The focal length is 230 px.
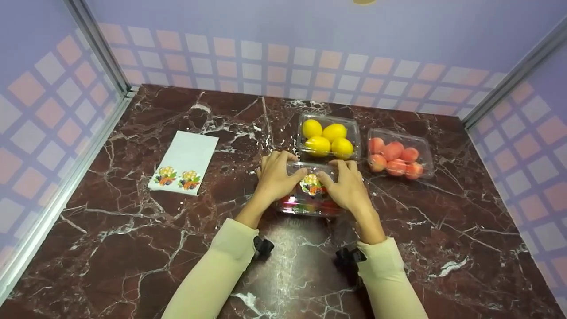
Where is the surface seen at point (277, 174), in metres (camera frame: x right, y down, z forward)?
(-0.018, 0.022, 0.485)

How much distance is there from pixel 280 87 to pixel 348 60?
0.23 metres

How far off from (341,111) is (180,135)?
517 millimetres

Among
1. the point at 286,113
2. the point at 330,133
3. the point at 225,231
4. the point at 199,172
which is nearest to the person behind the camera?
the point at 225,231

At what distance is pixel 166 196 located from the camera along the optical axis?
55.7 cm

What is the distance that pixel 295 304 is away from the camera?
458 mm

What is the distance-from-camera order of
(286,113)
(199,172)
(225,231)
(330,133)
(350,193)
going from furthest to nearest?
(286,113) > (330,133) > (199,172) > (350,193) > (225,231)

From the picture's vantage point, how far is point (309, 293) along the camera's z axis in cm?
47.2

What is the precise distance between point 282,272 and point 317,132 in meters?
0.37

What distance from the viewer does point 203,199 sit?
1.853 feet

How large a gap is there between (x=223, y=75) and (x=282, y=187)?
1.540 feet

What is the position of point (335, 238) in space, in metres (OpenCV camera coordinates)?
(0.117, 0.174, 0.540)

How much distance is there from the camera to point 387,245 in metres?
0.41

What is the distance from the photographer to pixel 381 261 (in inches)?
16.01

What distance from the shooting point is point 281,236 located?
0.53 metres

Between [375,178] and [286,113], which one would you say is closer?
[375,178]

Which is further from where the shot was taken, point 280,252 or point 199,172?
point 199,172

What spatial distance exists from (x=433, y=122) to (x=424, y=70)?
199mm

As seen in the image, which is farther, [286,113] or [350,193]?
[286,113]

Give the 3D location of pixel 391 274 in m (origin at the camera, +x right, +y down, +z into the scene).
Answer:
(0.184, 0.191, 0.404)

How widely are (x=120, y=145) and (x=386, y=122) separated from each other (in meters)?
0.81

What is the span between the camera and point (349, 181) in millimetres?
488

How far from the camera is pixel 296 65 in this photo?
708mm
